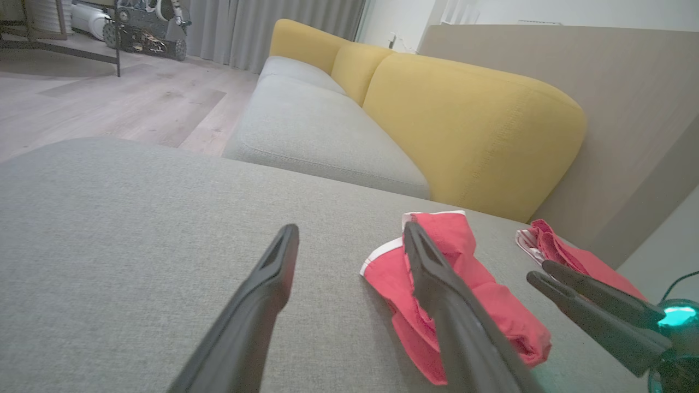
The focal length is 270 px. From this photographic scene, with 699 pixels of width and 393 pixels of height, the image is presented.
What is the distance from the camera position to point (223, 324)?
0.064m

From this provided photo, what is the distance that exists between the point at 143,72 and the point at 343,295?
2553 millimetres

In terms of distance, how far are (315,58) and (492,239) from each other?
2670 millimetres

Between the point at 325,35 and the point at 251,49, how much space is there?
1183 millimetres

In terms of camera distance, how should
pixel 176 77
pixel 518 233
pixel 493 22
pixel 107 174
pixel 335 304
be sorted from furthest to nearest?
pixel 176 77 → pixel 493 22 → pixel 518 233 → pixel 107 174 → pixel 335 304

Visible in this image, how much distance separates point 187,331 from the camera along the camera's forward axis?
0.621ft

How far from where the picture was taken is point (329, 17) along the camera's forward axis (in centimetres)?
317.4

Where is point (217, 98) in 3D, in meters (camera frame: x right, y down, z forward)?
(-0.981, -0.813, 1.949)

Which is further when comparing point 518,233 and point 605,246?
point 605,246

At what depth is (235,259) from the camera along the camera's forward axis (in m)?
0.252

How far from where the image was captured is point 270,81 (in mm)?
1223

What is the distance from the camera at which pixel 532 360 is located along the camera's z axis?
0.200 m

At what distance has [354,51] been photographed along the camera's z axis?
196.6 centimetres

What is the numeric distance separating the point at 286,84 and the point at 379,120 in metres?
0.467

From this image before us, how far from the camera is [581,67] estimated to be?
76.4 centimetres

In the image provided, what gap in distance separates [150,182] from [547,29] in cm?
123.2

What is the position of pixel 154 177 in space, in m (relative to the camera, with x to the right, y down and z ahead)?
(-0.244, -0.038, 0.327)

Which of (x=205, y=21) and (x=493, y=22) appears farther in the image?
(x=205, y=21)

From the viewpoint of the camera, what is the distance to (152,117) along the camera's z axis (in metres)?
1.339

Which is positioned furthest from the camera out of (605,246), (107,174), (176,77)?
(176,77)

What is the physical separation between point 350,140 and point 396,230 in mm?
436

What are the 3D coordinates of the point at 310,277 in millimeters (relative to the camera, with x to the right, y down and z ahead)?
(-39, 67, 262)

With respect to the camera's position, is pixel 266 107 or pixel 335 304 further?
pixel 266 107
